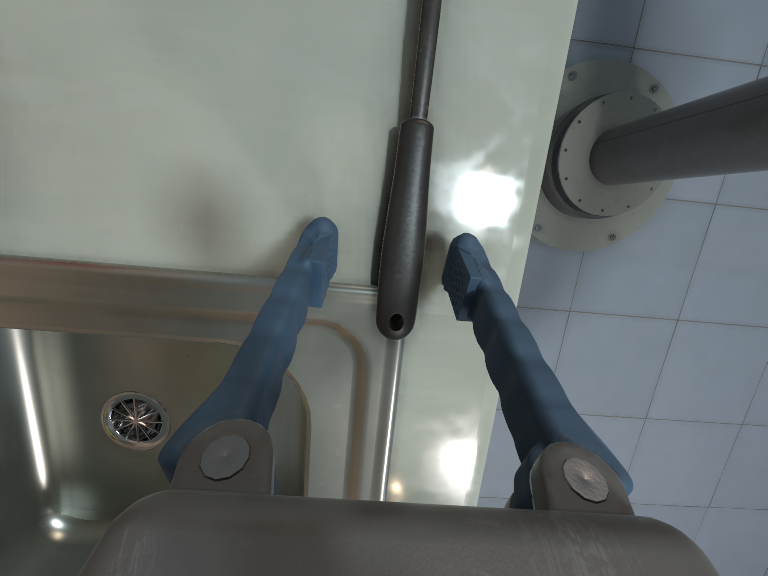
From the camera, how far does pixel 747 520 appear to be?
1394mm

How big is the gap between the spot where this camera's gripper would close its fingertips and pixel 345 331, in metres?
0.065

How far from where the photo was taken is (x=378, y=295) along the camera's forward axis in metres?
0.191

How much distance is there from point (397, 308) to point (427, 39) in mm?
136

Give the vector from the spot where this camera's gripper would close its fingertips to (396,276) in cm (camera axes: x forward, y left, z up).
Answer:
(0.7, -0.3, -1.2)

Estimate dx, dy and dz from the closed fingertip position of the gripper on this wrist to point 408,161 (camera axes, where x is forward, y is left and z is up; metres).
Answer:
(-0.007, -0.008, 0.048)

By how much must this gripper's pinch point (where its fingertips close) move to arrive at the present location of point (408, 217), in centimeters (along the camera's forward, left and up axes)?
(0.0, -0.9, 2.0)

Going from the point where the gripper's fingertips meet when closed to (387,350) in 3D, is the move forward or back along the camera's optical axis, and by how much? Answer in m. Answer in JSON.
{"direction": "forward", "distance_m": 0.036}

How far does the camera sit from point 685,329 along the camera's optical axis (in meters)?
1.163

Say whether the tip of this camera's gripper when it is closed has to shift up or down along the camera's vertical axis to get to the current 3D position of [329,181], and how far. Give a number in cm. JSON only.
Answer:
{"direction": "up", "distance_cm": 4.4}

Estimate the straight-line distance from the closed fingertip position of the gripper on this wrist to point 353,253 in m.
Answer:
0.032

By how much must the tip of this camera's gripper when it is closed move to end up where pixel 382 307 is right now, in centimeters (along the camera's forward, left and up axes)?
(1.4, 0.5, -3.0)

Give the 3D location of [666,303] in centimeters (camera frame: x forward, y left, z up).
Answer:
(113.6, -99.4, -5.5)

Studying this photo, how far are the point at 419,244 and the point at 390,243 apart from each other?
16 millimetres

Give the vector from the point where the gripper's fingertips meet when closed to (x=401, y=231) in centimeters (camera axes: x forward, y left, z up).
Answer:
(0.1, -0.5, 1.3)

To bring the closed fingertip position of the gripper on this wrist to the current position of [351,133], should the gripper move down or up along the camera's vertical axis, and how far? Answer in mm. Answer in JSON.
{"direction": "up", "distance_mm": 69}

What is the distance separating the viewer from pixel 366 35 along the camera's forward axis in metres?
0.171

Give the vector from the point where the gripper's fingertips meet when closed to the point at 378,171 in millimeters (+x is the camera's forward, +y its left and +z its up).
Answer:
(12, 8, 49)

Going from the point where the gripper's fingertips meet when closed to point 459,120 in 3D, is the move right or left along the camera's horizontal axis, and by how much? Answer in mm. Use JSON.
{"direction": "right", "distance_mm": 38}

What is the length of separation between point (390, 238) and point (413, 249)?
0.047ft
